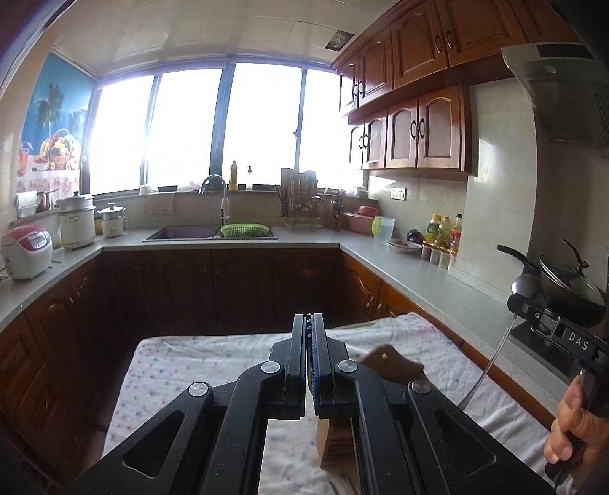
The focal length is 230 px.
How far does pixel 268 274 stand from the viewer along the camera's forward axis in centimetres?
129.1

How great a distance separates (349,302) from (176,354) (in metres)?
0.959

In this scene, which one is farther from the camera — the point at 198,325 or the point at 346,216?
the point at 346,216

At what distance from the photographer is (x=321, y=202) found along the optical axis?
172.8 cm

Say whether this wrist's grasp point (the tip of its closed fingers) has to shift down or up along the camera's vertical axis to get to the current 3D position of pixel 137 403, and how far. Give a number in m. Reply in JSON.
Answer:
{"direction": "down", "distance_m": 0.221}

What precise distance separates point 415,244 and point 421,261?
25.1cm

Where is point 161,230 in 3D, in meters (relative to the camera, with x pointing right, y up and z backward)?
(-1.007, 0.207, -1.387)

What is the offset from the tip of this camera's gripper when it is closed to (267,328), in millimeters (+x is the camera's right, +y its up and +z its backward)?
(-254, -382, -1261)

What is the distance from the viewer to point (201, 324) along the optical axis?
125.8 centimetres

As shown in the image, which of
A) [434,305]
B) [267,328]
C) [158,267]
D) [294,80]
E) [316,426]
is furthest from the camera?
[294,80]

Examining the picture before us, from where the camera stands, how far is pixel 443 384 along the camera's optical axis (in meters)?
0.386

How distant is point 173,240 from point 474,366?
1433 millimetres

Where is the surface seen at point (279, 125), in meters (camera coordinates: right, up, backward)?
(-0.239, 1.097, -1.686)

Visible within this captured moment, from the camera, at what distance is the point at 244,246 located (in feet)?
3.961

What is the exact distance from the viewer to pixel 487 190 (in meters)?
0.714

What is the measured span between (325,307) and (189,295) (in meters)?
0.825

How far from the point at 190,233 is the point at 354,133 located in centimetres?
146.0

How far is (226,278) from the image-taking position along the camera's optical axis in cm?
122.8

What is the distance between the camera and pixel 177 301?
1174mm

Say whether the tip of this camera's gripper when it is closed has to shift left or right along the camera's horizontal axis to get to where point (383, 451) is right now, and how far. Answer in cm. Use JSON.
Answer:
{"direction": "right", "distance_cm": 1.8}

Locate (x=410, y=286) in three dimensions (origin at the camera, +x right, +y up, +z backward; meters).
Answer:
(0.353, -0.092, -0.764)

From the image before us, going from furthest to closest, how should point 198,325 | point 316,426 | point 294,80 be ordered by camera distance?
1. point 294,80
2. point 198,325
3. point 316,426

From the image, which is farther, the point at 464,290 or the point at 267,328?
the point at 267,328

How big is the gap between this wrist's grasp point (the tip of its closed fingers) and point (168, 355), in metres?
0.457

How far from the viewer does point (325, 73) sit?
1.596 metres

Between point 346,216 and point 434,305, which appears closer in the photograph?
point 434,305

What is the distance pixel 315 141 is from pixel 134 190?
1561 mm
